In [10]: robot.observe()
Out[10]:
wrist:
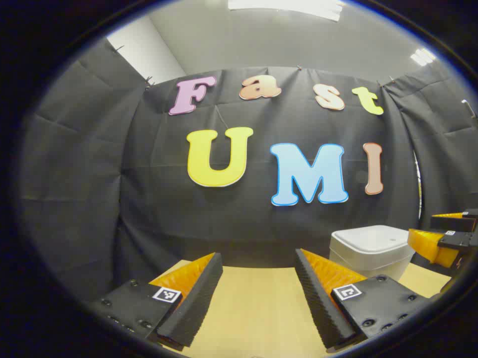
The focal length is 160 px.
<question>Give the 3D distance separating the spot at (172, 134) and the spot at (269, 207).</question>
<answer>0.651 m</answer>
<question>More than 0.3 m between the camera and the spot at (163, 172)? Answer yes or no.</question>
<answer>yes</answer>
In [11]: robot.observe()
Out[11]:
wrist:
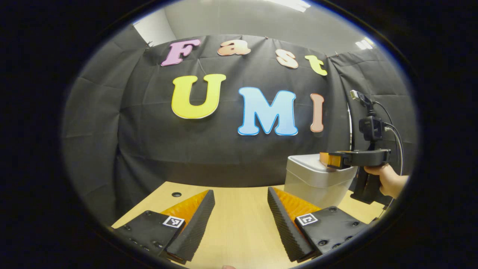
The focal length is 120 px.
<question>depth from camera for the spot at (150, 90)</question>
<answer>0.564 m</answer>
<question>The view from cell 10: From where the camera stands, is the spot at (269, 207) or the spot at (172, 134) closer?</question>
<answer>the spot at (269, 207)</answer>
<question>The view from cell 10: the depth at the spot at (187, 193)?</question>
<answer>0.724 m</answer>
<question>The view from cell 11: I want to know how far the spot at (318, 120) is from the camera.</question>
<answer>0.630 m</answer>
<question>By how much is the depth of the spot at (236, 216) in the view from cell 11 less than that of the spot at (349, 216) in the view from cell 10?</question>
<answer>0.160 m</answer>
